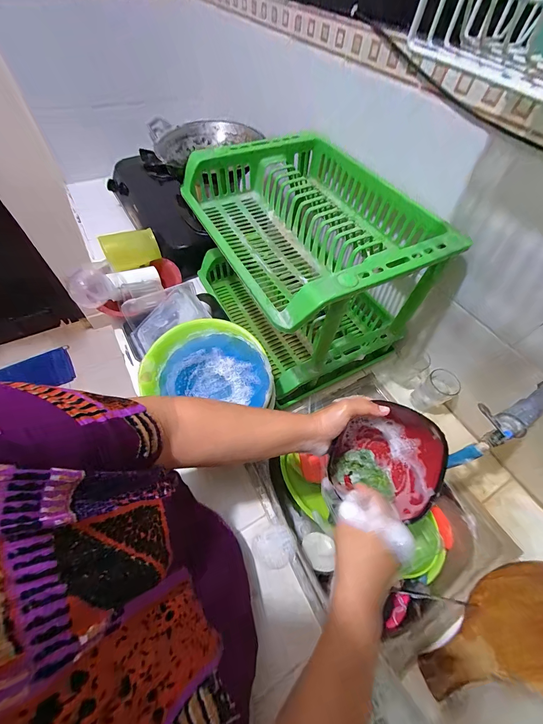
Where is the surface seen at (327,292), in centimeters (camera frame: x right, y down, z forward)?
(7.5, -9.2, 36.8)

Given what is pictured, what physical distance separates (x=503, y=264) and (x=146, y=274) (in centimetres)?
80.6

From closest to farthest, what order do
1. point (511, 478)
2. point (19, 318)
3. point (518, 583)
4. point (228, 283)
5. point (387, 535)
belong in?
point (387, 535)
point (518, 583)
point (511, 478)
point (228, 283)
point (19, 318)

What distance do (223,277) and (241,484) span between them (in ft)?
1.897

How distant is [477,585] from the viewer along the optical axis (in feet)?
1.569

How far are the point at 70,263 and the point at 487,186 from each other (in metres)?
1.472

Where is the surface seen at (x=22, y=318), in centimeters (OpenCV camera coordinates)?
(-143.9, -25.4, 159.5)

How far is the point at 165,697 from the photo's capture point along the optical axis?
198 millimetres

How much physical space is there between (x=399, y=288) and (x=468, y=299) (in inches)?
6.48

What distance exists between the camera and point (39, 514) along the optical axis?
7.30 inches

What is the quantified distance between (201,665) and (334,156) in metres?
0.855

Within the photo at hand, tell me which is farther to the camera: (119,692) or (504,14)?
(504,14)

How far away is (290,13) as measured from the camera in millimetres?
667

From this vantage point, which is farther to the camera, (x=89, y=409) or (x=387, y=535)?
(x=387, y=535)

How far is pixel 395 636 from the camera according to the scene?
0.450 m

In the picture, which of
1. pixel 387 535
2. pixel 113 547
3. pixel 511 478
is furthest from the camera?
pixel 511 478

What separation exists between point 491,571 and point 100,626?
0.618m

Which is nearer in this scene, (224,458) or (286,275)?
(224,458)

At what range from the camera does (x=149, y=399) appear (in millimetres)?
333

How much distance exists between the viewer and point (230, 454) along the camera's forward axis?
13.90 inches

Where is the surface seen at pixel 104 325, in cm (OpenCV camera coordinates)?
(-106.3, -23.0, 175.6)

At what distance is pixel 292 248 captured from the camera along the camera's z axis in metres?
0.575

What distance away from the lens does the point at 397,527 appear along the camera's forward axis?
0.295 metres
